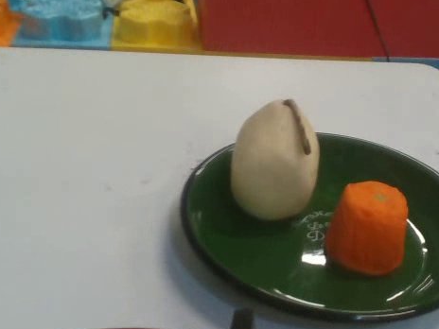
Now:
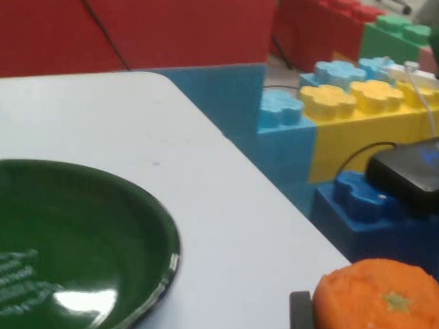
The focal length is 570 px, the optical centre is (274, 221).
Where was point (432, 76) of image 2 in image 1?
out of view
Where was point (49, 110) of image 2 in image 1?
[343, 93]
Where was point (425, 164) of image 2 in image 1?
out of view
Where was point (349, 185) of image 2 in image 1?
out of view
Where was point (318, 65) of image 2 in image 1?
out of view
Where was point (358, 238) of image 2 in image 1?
out of view
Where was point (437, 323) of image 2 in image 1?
out of view
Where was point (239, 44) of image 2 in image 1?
out of view
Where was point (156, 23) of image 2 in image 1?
[421, 14]
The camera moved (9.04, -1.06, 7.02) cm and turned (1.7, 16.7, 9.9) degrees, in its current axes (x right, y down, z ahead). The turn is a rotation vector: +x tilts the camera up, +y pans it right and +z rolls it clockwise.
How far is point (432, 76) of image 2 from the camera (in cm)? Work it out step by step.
Match in image 1: out of view, so can't triangulate
Estimated depth: about 152.7 cm
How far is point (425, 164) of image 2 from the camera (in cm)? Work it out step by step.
Match in image 1: out of view, so can't triangulate
Estimated depth: about 100.6 cm
